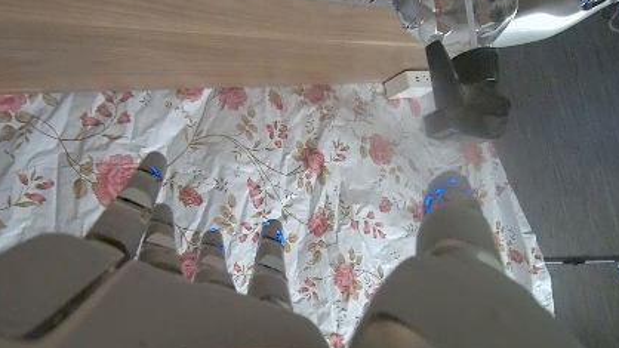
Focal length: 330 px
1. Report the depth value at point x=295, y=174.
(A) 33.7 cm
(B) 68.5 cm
B
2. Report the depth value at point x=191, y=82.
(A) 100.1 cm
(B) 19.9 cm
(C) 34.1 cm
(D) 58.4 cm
D
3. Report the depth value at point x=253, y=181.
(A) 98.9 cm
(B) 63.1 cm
B
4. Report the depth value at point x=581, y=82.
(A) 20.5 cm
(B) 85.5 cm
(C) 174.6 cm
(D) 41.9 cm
C
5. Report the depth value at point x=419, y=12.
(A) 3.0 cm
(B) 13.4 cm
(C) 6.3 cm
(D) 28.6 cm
D
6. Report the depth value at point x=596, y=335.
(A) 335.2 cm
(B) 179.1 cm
B
